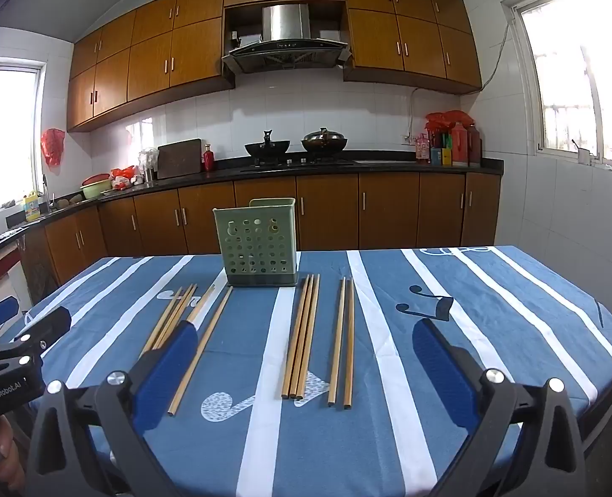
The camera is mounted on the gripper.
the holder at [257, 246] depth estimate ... 0.420 metres
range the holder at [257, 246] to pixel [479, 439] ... 0.403 metres
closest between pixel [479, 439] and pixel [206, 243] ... pixel [479, 439]
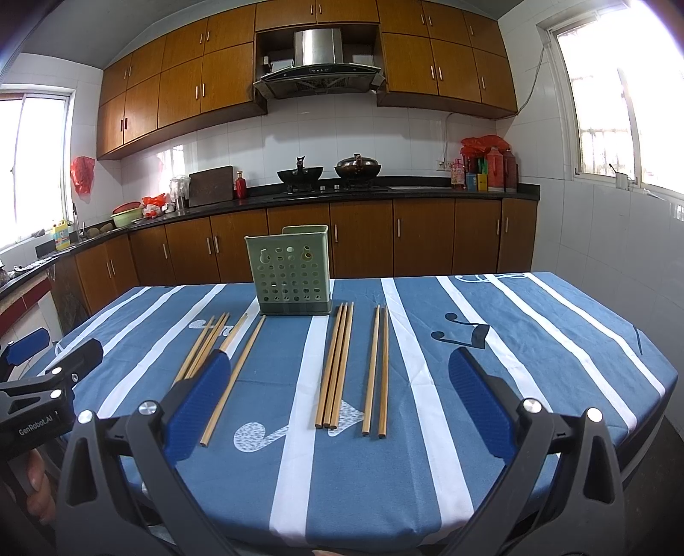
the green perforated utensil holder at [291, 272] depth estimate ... 0.419 metres
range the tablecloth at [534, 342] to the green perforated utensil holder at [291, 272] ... 0.403 metres
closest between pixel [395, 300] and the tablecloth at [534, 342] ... the tablecloth at [534, 342]
